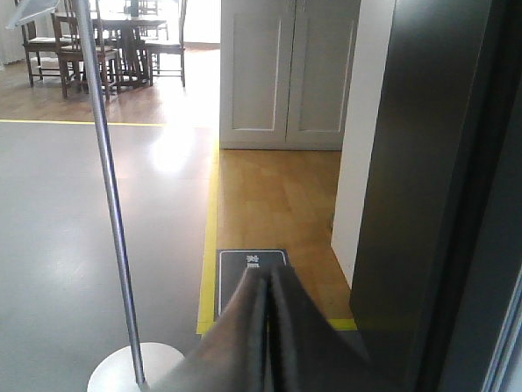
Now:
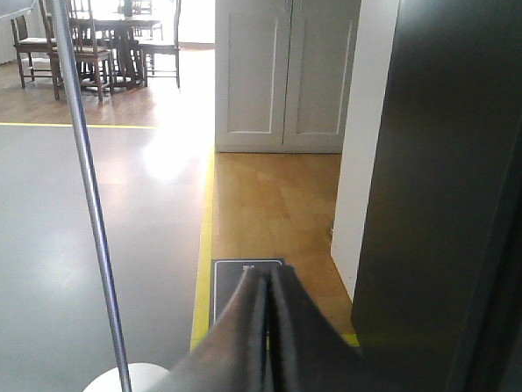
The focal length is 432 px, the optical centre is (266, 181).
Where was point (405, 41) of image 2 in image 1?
[400, 40]
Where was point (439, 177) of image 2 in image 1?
[428, 164]
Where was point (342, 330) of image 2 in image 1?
[341, 317]
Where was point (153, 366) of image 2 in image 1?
[162, 345]
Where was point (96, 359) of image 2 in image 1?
[108, 340]
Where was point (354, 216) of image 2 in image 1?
[353, 208]
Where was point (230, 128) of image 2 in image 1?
[234, 126]
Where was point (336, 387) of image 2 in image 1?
on the gripper
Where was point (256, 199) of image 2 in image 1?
[259, 194]
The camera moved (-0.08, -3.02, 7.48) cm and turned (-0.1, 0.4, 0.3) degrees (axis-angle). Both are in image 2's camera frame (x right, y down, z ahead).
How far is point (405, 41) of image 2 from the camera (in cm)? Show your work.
In image 1: (400, 40)
Lens distortion: small
Corrected for the turn = (400, 40) rotated by (0.1, -0.4, -0.3) degrees = (396, 39)
Shift in x = 396 − 405 = -9 px, too small to triangulate
Estimated depth ≈ 104.2 cm
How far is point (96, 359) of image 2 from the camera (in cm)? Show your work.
In image 1: (108, 340)
Lens distortion: small
Corrected for the turn = (108, 340) rotated by (0.1, -0.4, -0.3) degrees = (106, 340)
Shift in y = 340 − 359 = -19 px
Pixels from centre = 340 − 181 = 159 px
Depth = (focal length × move down − pixels from centre × move ahead) ÷ shift = (432 × (-3.02) − 159 × 7.48) ÷ (-19) = (-1304.64 − 1189.32) ÷ (-19) = -2493.96 ÷ (-19) = 131.3 cm
